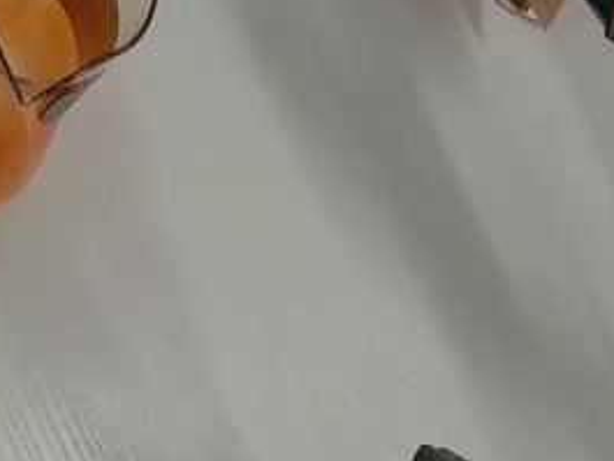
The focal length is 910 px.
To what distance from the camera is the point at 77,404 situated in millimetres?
372

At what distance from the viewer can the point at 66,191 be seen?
39.9cm

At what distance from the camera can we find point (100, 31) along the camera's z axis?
30.8 centimetres

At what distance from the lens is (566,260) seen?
24.01 inches

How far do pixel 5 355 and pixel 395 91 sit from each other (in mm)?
290

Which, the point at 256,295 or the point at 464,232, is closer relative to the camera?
the point at 256,295

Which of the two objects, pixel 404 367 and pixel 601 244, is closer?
pixel 404 367

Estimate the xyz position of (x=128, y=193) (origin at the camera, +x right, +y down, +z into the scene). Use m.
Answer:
(-0.083, -0.017, 0.419)

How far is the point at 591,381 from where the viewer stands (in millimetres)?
593

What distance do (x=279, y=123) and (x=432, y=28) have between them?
14.9 centimetres

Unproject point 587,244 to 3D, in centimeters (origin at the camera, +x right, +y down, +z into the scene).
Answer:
(17.9, 1.1, 62.7)

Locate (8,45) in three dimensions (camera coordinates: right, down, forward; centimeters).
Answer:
(-9.8, -6.1, 29.4)

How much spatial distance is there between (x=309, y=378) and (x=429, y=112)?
0.194 m

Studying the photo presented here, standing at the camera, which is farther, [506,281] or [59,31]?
[506,281]

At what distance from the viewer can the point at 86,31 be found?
30.9cm

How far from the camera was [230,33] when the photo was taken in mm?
487

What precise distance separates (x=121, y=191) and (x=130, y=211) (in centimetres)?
1.0

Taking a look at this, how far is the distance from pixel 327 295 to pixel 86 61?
0.211 metres

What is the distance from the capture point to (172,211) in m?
0.431

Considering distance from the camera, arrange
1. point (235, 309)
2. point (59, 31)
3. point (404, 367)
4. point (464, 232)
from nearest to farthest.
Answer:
point (59, 31)
point (235, 309)
point (404, 367)
point (464, 232)

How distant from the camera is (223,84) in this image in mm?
473

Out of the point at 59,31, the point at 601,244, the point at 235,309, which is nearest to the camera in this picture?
the point at 59,31

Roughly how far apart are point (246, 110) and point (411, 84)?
0.126 metres
